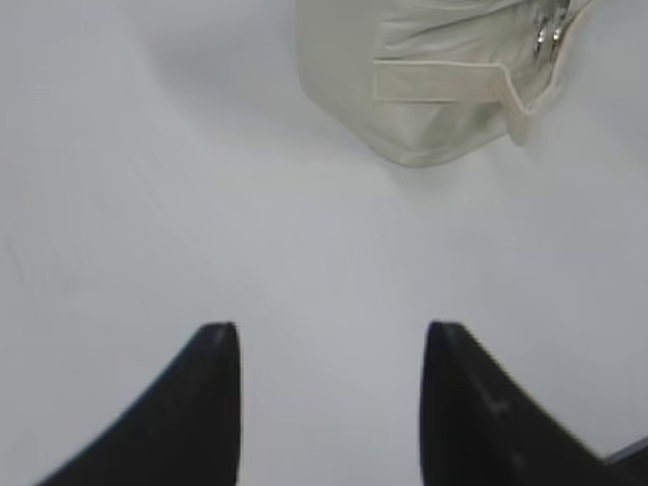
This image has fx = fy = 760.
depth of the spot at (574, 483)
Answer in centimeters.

7.8 centimeters.

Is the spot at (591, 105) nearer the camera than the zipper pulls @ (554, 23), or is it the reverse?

The zipper pulls @ (554, 23).

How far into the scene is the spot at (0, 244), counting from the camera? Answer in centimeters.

46.2 centimeters.

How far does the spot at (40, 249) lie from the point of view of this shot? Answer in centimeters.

46.0 centimeters.

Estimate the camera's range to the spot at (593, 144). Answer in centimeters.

51.2 centimeters.

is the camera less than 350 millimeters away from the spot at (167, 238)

No.

